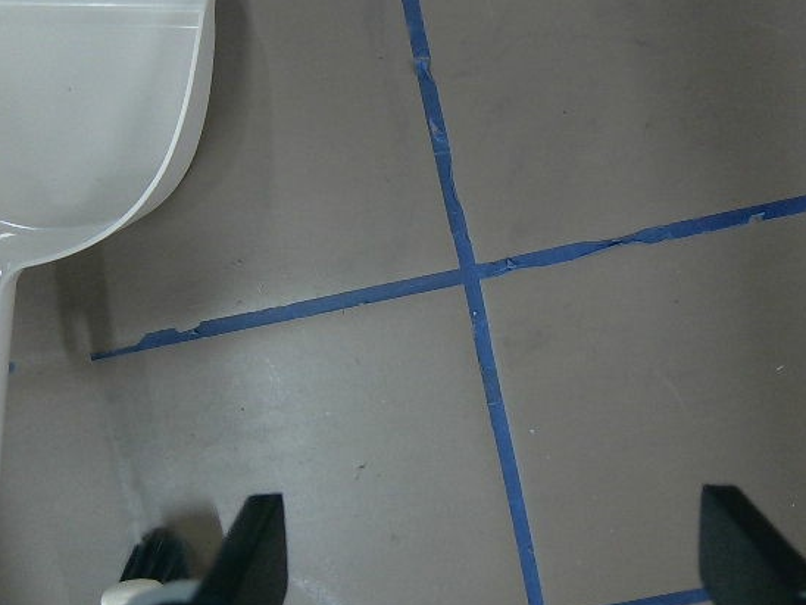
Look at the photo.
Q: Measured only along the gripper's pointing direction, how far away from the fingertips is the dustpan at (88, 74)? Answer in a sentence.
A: Moving straight along its axis, the tool tip reaches the level of the dustpan at (88, 74) after 27.6 centimeters.
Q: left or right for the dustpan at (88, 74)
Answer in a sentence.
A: From the hand's current position, the dustpan at (88, 74) is to the left.
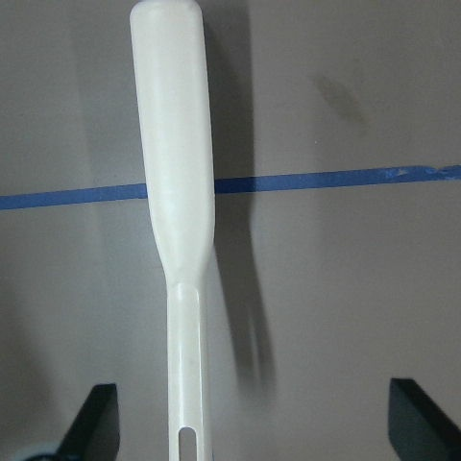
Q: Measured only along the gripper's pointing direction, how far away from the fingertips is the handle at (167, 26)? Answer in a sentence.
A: Moving straight along its axis, the tool tip reaches the level of the handle at (167, 26) after 8.5 centimeters.
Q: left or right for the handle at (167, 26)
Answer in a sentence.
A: From the hand's current position, the handle at (167, 26) is to the left.
